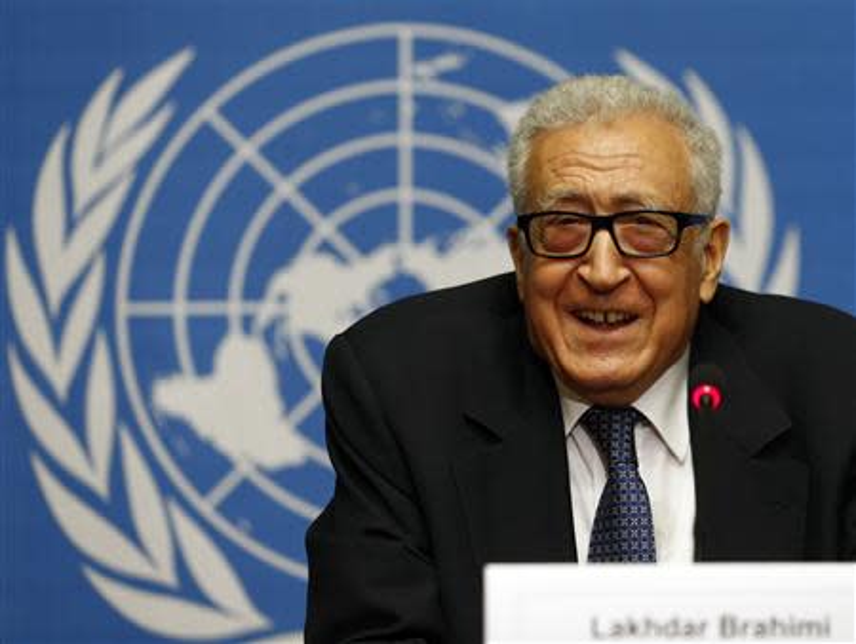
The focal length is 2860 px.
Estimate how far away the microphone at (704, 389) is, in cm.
423.8
